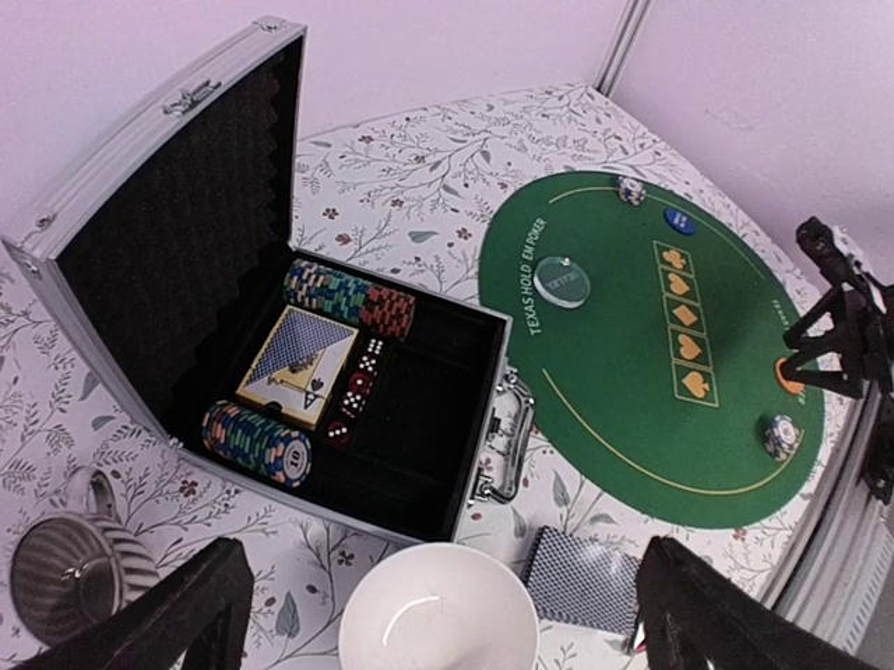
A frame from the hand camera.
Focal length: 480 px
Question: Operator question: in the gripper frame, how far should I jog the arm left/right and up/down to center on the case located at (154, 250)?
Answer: left by 0.149 m, up by 0.033 m

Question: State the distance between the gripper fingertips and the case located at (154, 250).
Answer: 0.210 m

